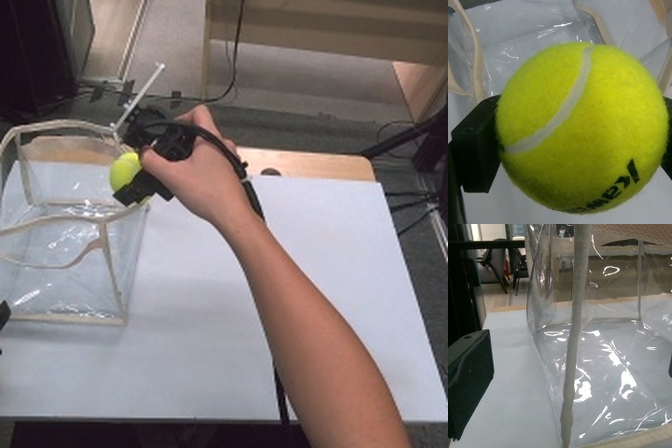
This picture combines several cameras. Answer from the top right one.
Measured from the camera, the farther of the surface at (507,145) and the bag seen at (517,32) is the bag seen at (517,32).
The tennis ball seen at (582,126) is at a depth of 6.3 cm.
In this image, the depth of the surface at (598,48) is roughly 7.7 cm.
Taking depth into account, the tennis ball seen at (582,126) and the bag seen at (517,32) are 34.4 cm apart.
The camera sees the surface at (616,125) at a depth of 6.4 cm.
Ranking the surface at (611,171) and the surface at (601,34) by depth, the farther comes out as the surface at (601,34).
